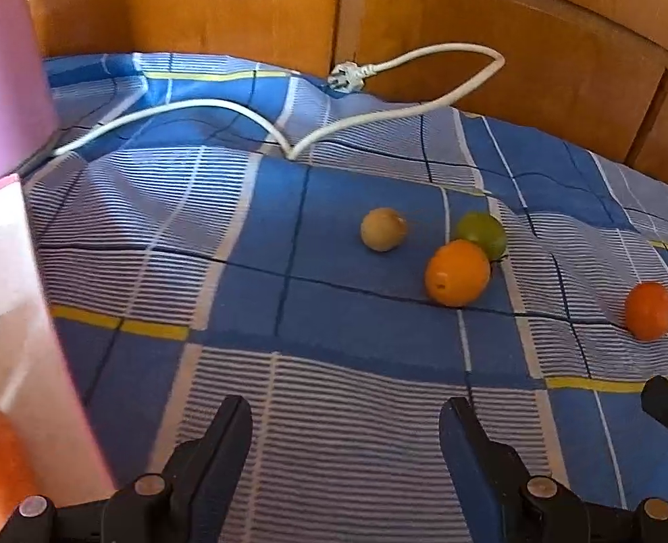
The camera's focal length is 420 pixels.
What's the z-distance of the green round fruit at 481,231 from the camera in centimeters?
23.5
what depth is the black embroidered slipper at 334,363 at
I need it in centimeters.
not in the image
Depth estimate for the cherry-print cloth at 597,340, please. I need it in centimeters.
no cherry-print cloth in this image
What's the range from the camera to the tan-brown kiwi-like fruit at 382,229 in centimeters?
23.7
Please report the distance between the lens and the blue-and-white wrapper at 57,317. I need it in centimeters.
no blue-and-white wrapper in this image
